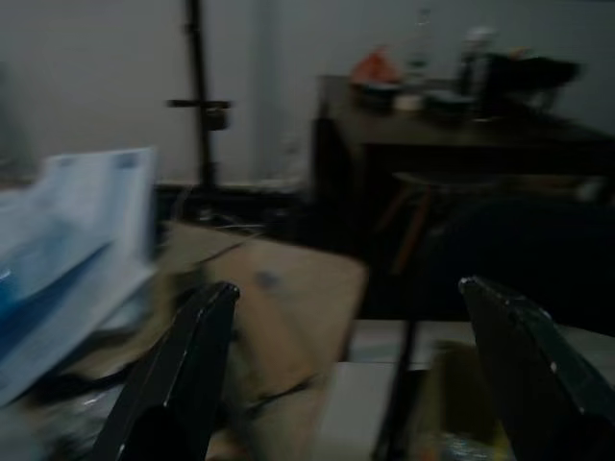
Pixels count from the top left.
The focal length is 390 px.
Input: In this picture, how far from the camera is point <146, 399>? Use cm.
Output: Approx. 6.4 cm
Input: In this picture, how far from the camera is point <300, 419>? Use cm.
Output: Approx. 26.0 cm
Input: camera distance: point <430, 444> less than point <175, 375>?
Output: Nope
Input: Work out how far point <84, 378> is from the camera's viewpoint. Use cm.
Output: Approx. 26.9 cm
Input: What distance is point <117, 318> from the camera at? Use cm.
Output: Approx. 30.2 cm
Input: how far between point <117, 318> and point <175, 375>
Use cm.
Output: Approx. 27.0 cm
Input: Find the real distance, not the image one, between point <300, 419> and point <166, 239>. Use cm.
Output: Approx. 25.4 cm
Input: What depth does the camera see point <166, 239> at? Use cm.
Output: Approx. 42.8 cm
